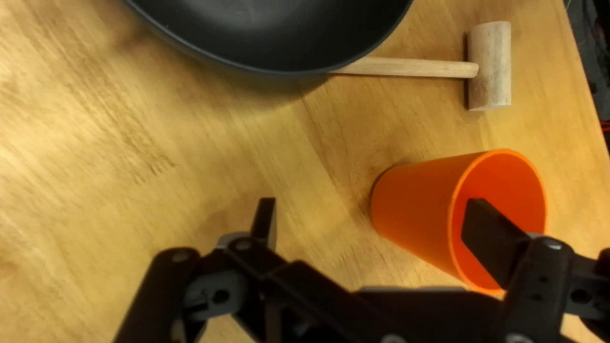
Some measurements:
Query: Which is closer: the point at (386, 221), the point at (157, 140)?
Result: the point at (157, 140)
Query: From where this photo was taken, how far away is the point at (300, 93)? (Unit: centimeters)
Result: approximately 22.5 centimeters
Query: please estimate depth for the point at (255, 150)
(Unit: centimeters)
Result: approximately 21.4 centimeters
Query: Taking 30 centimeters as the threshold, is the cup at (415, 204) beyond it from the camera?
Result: no
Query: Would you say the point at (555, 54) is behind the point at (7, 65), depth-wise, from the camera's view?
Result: yes
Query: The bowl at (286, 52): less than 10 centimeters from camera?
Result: no
